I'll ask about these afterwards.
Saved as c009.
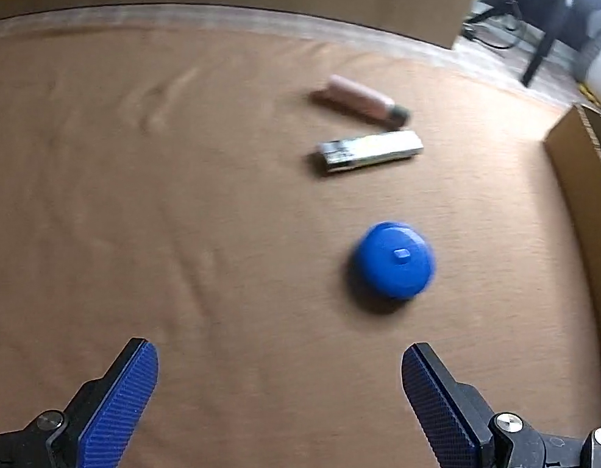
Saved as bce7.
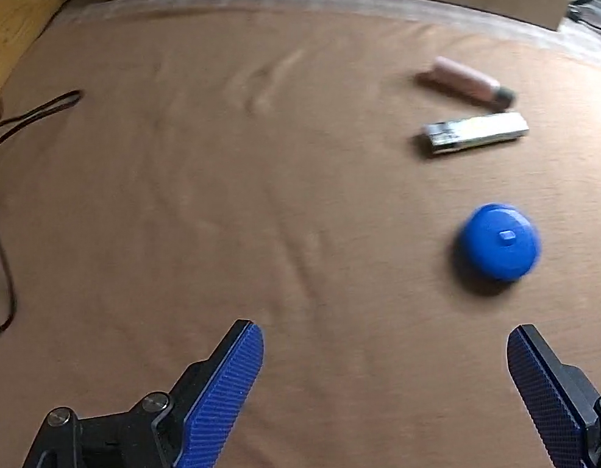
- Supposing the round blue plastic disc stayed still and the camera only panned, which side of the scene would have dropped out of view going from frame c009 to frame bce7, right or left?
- Right
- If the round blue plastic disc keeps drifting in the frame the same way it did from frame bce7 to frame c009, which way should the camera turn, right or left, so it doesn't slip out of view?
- Left
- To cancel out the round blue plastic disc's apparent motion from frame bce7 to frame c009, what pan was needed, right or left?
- Left
